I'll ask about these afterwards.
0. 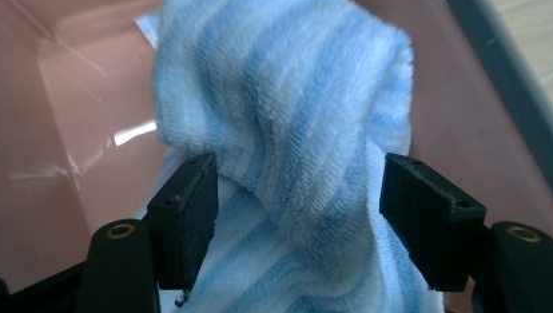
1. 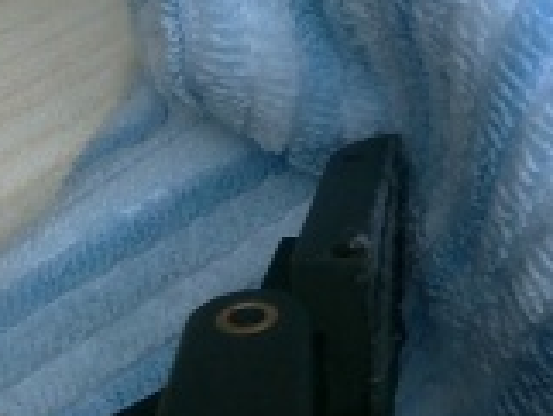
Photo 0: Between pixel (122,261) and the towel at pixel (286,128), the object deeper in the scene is the towel at pixel (286,128).
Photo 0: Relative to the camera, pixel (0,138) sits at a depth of 4.7 inches.
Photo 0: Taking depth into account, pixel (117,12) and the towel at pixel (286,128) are 5.9 inches apart.
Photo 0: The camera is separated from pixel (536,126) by 4.0 inches.
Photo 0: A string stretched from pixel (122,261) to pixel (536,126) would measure 5.3 inches.
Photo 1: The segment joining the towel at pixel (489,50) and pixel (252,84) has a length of 1.4 inches.
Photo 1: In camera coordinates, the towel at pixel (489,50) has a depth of 3.0 inches.
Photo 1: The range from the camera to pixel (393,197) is 3.6 inches.
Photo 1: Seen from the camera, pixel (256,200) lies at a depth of 5.2 inches.
